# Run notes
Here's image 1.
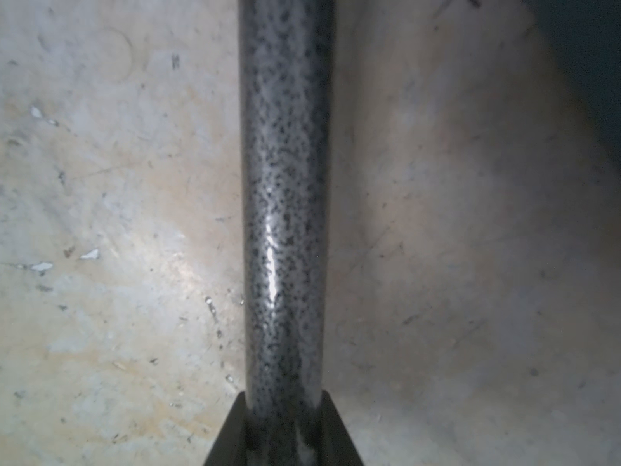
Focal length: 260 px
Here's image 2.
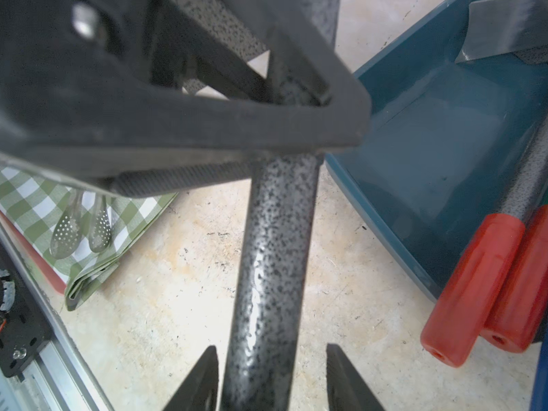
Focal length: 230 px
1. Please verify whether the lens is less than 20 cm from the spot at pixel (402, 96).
No
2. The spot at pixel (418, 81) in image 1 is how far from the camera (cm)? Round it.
8 cm
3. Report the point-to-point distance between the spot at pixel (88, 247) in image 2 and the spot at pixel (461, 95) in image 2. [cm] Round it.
48 cm
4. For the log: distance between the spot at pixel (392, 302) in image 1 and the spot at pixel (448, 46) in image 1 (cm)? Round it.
7 cm
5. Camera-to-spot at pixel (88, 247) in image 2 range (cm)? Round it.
29 cm
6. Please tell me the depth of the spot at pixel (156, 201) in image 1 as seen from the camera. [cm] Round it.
9 cm
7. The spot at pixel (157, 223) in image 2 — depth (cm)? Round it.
31 cm
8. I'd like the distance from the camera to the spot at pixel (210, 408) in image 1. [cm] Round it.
10 cm
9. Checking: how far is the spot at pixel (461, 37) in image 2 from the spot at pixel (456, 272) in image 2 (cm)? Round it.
24 cm
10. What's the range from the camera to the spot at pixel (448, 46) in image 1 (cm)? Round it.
8 cm
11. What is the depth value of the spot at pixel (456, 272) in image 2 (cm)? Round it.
16 cm
